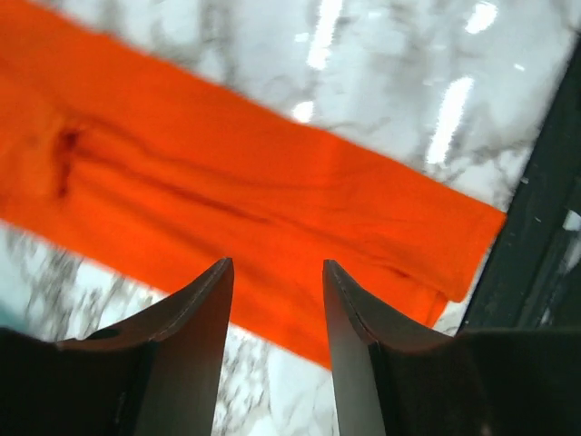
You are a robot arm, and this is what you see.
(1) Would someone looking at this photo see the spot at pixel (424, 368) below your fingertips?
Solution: Yes.
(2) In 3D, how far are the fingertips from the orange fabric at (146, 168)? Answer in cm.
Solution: 23.9 centimetres.
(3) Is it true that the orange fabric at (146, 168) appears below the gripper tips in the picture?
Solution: No.
